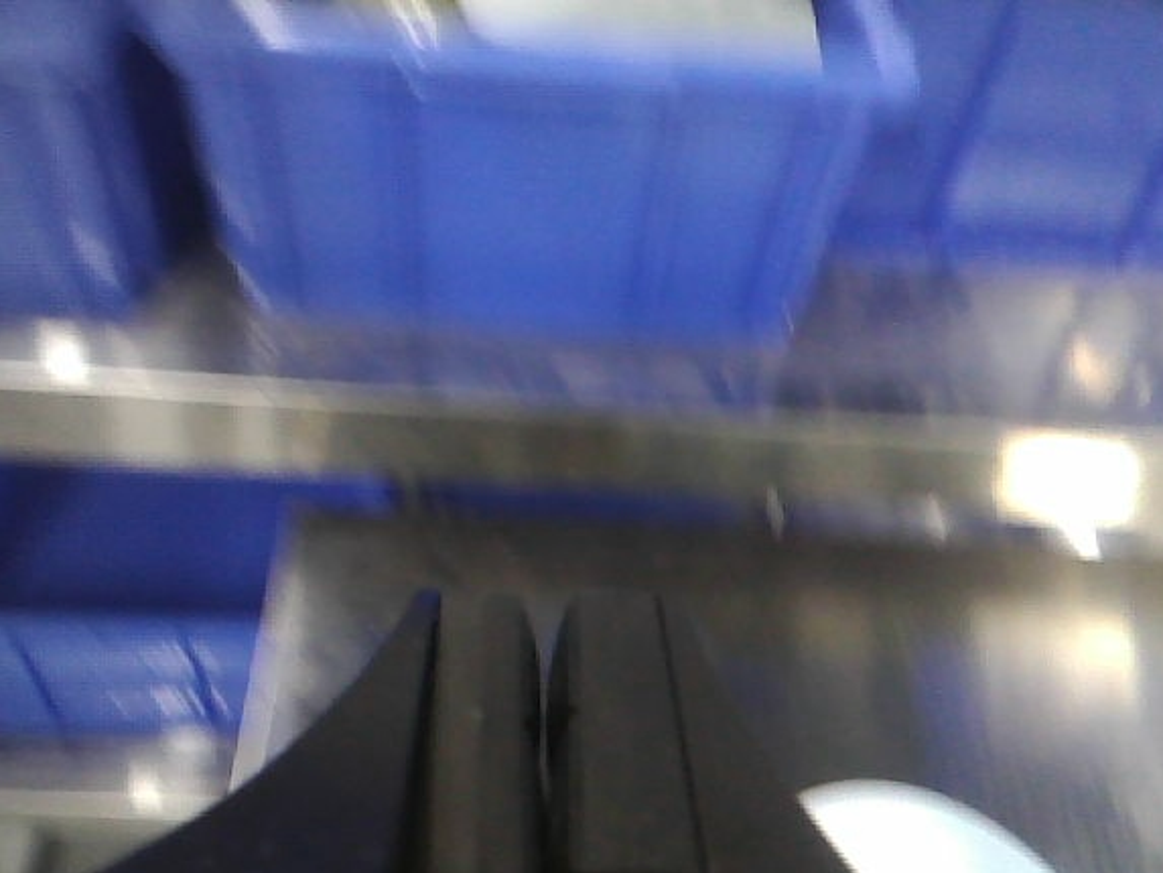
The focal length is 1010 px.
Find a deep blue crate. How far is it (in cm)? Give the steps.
Position in the image: (457, 181)
Edges: (208, 171), (853, 171)
Span in the image = 853 - 208 = 645 px
Actual span ≈ 31.9 cm
Depth = focal length * actual span / span in the image = 1010 * 31.9 / 645 = 50.0 cm
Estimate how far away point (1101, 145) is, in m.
0.59
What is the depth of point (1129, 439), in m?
0.54
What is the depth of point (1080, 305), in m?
0.63
